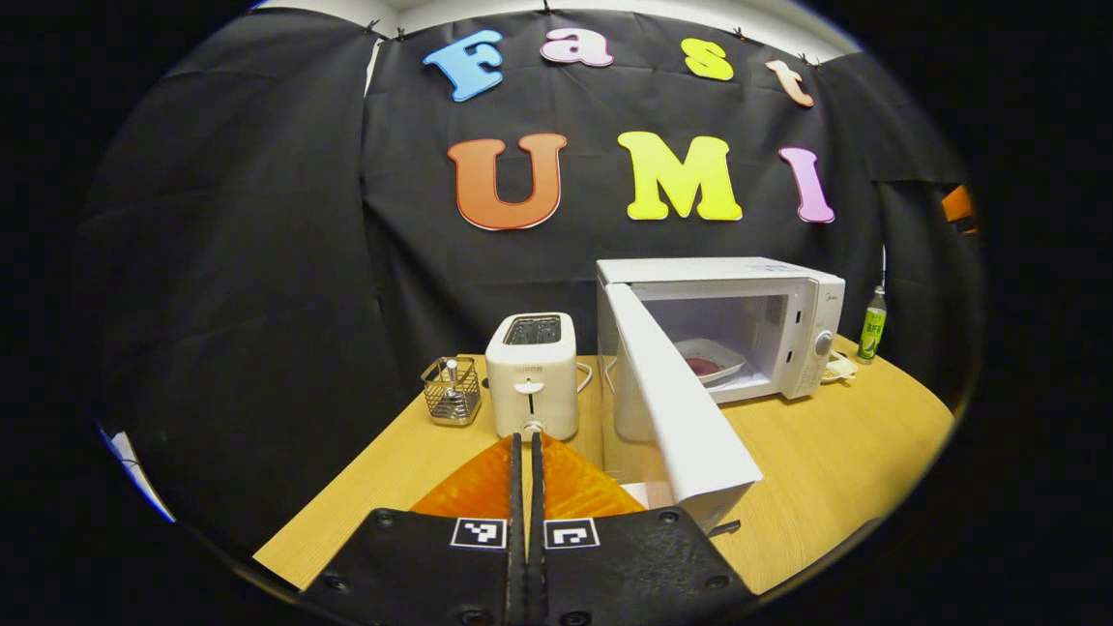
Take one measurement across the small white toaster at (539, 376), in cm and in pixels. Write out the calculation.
True span ≈ 10.6 cm
Endpoints: (488, 378), (576, 375)
Apparent span = √((576 − 488)² + (378 − 375)²) = 88 px
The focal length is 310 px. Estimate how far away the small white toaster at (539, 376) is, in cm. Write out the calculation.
Distance = focal length × true span ÷ apparent span = 310 × 10.6 ÷ 88 = 37.3 cm
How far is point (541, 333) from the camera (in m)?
0.422
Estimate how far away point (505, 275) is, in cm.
71.5
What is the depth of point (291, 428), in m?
0.501
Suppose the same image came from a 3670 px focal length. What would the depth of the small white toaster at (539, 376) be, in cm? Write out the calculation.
Distance = focal length × true span ÷ apparent span = 3670 × 10.6 ÷ 88 = 442.1 cm
